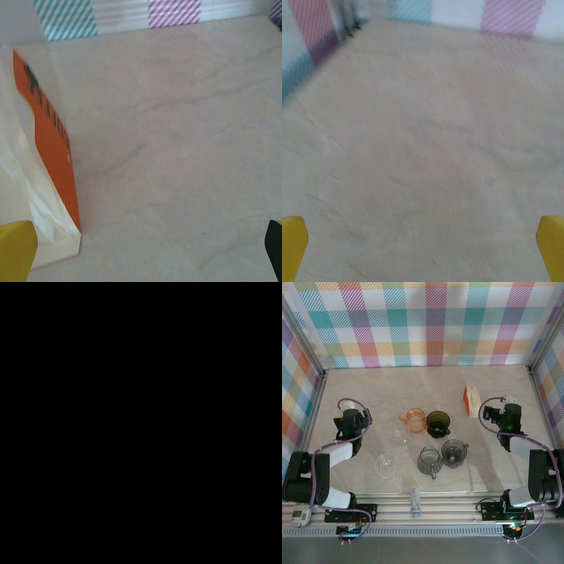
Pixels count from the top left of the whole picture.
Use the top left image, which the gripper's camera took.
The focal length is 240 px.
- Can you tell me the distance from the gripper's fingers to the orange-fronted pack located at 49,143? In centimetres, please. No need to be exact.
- approx. 13cm
